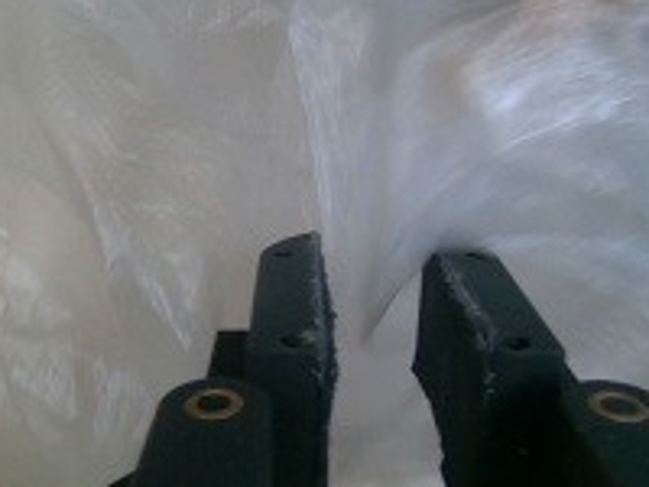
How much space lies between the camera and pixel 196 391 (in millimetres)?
73

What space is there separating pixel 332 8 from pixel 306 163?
0.132 feet

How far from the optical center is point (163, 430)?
0.218 feet

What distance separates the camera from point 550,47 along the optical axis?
0.547 ft

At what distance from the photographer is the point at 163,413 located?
0.226 feet

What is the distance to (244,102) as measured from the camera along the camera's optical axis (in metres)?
0.165

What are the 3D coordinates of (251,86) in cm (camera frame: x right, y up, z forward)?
(-1.7, 3.7, 16.5)

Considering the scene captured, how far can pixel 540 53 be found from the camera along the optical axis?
0.165m

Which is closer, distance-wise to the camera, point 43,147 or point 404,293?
point 404,293

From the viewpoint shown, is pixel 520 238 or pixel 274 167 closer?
pixel 520 238

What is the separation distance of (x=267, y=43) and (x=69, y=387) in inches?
3.50

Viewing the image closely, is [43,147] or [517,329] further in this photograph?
[43,147]

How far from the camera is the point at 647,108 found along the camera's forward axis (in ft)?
0.550

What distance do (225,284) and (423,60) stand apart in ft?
0.215

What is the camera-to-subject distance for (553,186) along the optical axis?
147 millimetres

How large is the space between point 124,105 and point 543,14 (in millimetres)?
102

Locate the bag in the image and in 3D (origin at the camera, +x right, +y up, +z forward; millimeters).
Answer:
(533, 134), at (45, 23, 153)

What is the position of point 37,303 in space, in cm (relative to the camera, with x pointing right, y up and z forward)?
(-6.3, -1.3, 15.2)
